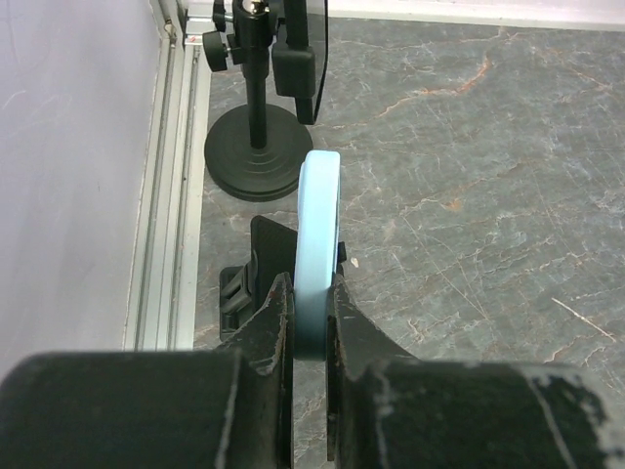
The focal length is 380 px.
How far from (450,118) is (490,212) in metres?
0.12

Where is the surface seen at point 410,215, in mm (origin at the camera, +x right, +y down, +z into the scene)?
(95, -21, 396)

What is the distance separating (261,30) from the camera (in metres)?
0.25

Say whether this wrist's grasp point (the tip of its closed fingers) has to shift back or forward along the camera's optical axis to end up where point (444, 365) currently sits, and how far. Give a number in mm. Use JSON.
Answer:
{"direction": "back", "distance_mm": 115}

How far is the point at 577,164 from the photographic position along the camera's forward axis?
0.44 m

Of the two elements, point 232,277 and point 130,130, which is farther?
point 130,130

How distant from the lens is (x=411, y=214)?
39.6 centimetres

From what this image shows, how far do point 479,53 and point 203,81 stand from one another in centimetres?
34.7

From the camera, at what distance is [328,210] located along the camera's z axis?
0.12 meters

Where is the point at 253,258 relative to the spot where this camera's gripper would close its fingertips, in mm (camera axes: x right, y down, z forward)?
(-38, -5, 86)

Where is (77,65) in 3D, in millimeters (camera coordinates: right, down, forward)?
(-187, -132, 294)

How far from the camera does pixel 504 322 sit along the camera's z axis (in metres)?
0.36

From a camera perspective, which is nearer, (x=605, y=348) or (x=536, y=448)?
(x=536, y=448)

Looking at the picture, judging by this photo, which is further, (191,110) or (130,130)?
(191,110)

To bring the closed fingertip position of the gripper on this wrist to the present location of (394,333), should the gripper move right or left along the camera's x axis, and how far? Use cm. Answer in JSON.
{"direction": "right", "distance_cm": 7.1}

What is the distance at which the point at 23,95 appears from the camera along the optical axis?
23.3cm

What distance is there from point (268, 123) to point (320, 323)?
1.103 ft

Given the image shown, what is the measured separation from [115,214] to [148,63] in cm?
20.4

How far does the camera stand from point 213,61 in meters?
0.27

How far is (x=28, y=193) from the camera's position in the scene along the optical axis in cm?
23.6

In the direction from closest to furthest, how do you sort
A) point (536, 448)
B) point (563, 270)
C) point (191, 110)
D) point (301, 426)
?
point (536, 448), point (301, 426), point (563, 270), point (191, 110)

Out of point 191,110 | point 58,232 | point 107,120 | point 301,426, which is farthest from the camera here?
point 191,110

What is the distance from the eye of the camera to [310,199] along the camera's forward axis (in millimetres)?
124

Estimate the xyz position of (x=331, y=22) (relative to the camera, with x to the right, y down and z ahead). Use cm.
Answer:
(1.7, -26.9, 48.1)

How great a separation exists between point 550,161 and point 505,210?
9.3 centimetres

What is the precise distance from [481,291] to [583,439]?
37.2 cm

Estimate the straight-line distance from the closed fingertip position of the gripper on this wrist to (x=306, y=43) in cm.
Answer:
14.0
